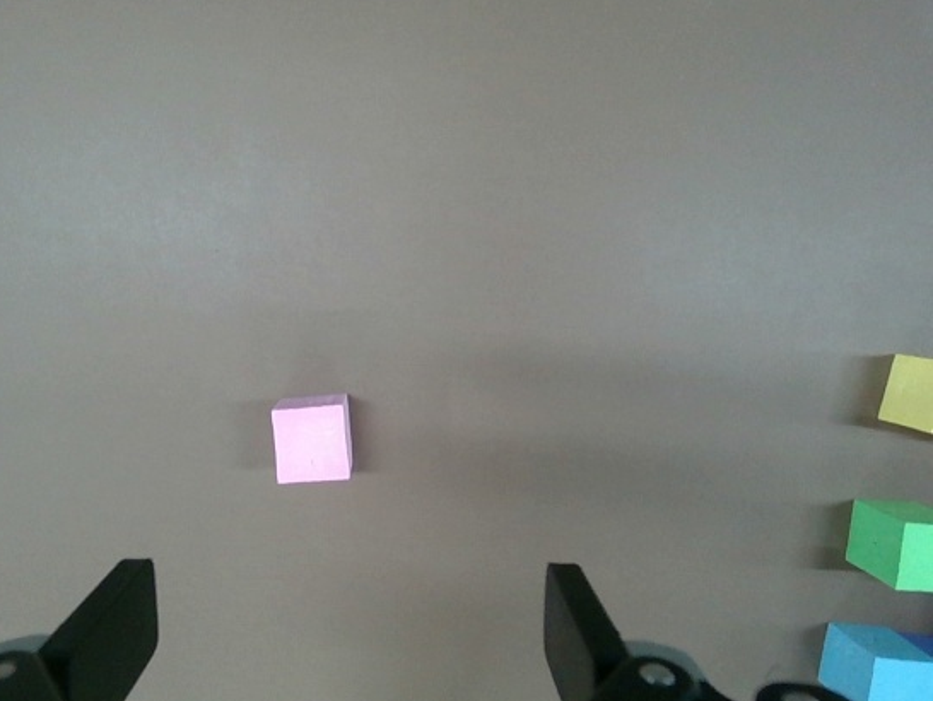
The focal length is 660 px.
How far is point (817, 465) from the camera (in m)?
0.612
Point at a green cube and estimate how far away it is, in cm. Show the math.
Position in the image: (889, 547)
Opposite edges: (889, 501), (889, 583)
Apparent size = 583 - 501 = 82 px
Actual size: about 7.3 cm
Depth = focal length * actual size / apparent size = 660 * 7.3 / 82 = 58.8 cm
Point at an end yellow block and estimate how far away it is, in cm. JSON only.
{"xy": [908, 395], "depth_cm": 59.0}
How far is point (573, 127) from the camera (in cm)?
57.7
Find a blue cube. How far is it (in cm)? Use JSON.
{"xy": [877, 667], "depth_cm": 56.9}
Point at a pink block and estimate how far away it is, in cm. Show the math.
Position in the image: (311, 433)
Opposite edges: (275, 442), (349, 436)
Apparent size = sqrt((349 - 275)^2 + (442 - 436)^2) = 74 px
Actual size: about 6.0 cm
Depth = focal length * actual size / apparent size = 660 * 6.0 / 74 = 53.5 cm
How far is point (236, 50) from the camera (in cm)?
56.5
